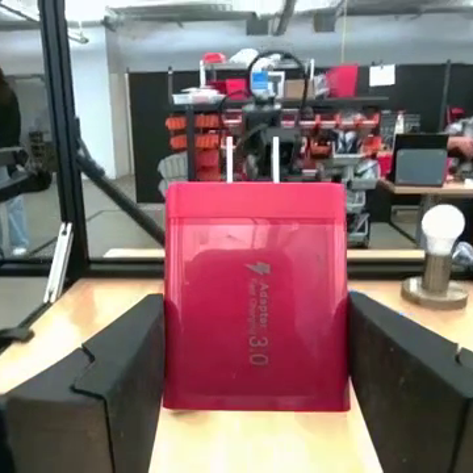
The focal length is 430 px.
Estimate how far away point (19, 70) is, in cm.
431.7
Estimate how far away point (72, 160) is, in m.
0.751
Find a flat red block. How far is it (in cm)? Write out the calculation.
Position in the image: (255, 296)
Opposite edges: (256, 183), (256, 410)
Span in the image = 410 - 183 = 227 px
Real span ≈ 5.2 cm
Distance from the camera = focal length × real span / span in the image = 430 × 5.2 / 227 = 9.9 cm
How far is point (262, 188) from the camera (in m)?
0.101
